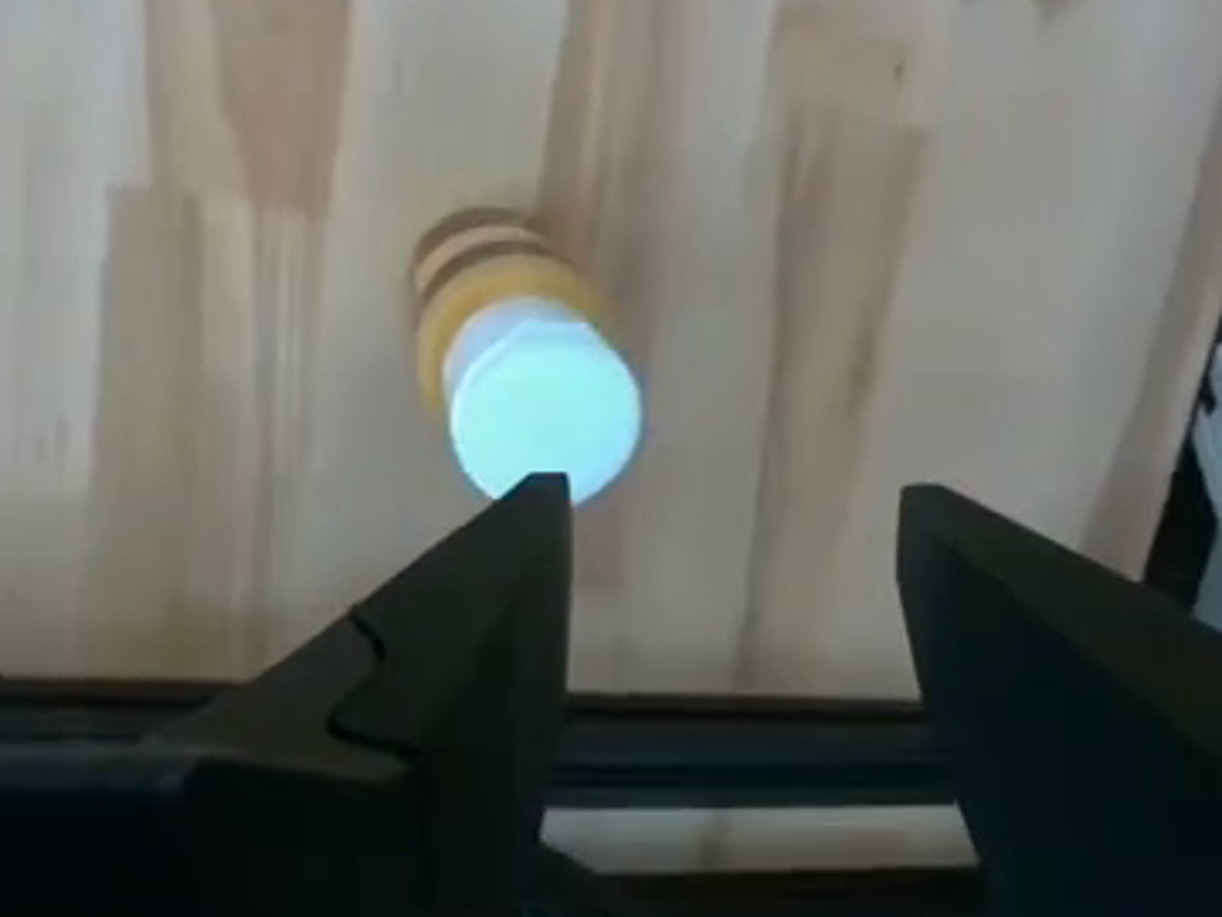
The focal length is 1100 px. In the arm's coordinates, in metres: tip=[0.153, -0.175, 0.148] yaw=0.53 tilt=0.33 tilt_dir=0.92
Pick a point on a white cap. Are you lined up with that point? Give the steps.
White cap: at (541, 385)
Going straight down, the gripper lands at: (611, 401)
Offset right in the image ≈ -0.010 m
Offset up in the image ≈ 0.002 m
Image right, in the arm's axes = (cos(yaw), sin(yaw)) = (cos(0.53), sin(0.53)) = (0.863, 0.506)
Image up, in the arm's axes = (-sin(yaw), cos(yaw)) = (-0.506, 0.863)
Move = offset right · image right + offset up · image up = -0.010 · (0.863, 0.506) + 0.002 · (-0.506, 0.863) = (-0.010, -0.003) m
Goal = tip + move = (0.153, -0.175) + (-0.010, -0.003) = (0.143, -0.178) m
Length of the move = √((-0.010)² + (-0.003)²) = 0.010 m
Lined up (within 0.02 m)? 0.010 < 0.02, so yes
